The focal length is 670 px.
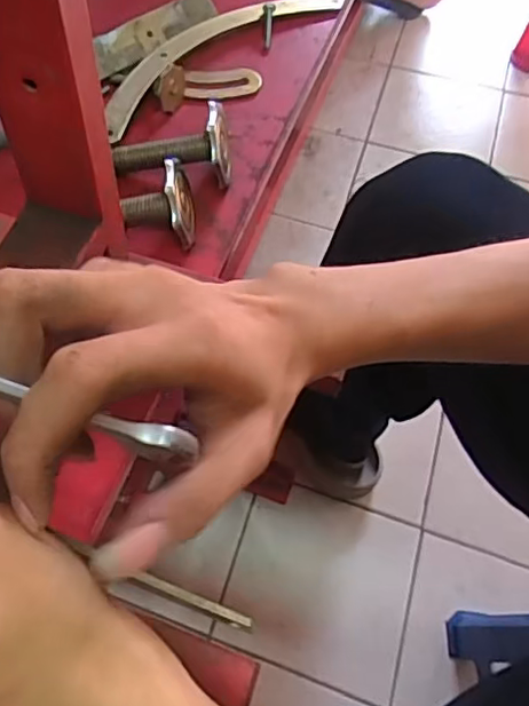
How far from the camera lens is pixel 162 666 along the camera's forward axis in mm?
191

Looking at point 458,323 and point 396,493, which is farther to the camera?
point 396,493

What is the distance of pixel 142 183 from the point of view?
457mm

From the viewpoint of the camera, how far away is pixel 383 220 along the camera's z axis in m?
0.476

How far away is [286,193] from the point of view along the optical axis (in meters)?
1.104

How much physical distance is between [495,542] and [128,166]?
2.133ft

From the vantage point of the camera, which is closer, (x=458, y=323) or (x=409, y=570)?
(x=458, y=323)

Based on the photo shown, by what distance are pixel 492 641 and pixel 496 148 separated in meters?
0.812

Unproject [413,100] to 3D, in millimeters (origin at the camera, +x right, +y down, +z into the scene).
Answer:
(264, -469, 1252)

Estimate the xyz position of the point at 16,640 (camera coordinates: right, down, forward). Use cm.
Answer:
(-6.0, 6.8, 15.9)

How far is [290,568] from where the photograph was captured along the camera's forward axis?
0.821m

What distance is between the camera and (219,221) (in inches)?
17.35

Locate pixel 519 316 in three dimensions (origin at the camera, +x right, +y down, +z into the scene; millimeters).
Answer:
(111, -18, 321)

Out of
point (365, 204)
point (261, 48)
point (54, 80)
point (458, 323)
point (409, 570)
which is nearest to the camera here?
point (54, 80)

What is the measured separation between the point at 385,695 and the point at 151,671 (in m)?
0.675

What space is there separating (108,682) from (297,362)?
126mm

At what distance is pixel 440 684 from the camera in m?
0.798

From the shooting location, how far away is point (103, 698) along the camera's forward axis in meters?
0.180

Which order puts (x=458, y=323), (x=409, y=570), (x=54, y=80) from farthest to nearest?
1. (x=409, y=570)
2. (x=458, y=323)
3. (x=54, y=80)

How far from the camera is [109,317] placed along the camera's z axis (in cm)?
18.7

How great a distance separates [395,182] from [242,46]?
7.25 inches

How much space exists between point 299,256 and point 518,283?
0.759 m

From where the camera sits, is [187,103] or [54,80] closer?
[54,80]
